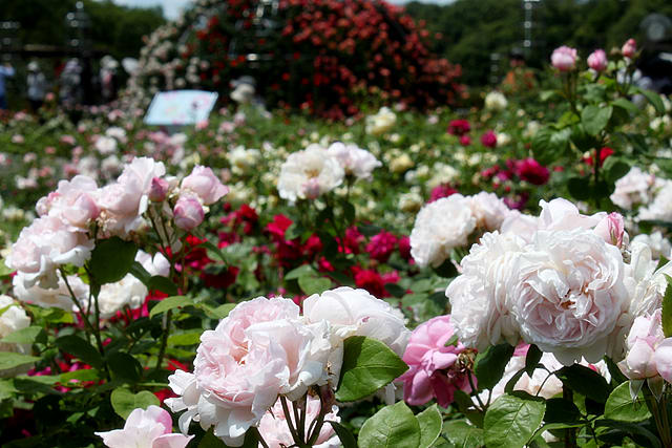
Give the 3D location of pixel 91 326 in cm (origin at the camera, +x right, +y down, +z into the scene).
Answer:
(-43, 18, 126)

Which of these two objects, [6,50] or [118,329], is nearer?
[118,329]

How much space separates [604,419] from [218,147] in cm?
428

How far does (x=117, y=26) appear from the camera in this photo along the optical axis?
1912 inches

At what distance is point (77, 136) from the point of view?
7.46 meters

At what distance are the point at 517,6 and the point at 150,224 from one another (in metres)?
16.0

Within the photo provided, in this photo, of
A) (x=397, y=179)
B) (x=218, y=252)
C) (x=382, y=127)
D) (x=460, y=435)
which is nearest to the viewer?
(x=460, y=435)

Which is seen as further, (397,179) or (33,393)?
(397,179)

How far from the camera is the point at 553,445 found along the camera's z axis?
2.68ft

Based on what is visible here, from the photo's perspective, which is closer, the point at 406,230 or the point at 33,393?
the point at 33,393

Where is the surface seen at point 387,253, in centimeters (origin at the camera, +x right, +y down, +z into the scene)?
(14, 8, 197)

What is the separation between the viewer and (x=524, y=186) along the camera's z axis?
10.4 ft

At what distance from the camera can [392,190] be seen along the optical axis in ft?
12.0

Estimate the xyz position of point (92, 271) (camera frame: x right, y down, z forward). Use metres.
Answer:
(-0.37, 0.07, 1.09)

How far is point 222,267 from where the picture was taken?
1902 mm

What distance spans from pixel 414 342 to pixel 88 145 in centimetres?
673

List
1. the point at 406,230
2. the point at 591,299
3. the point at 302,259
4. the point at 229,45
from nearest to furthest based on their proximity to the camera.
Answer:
the point at 591,299, the point at 302,259, the point at 406,230, the point at 229,45

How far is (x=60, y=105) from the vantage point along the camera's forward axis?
10984 millimetres

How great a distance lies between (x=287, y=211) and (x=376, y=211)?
777 mm

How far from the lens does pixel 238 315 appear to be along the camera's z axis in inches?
24.8

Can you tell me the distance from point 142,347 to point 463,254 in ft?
1.90

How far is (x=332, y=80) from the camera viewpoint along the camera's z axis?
948 centimetres

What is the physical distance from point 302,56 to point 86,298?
27.9 feet
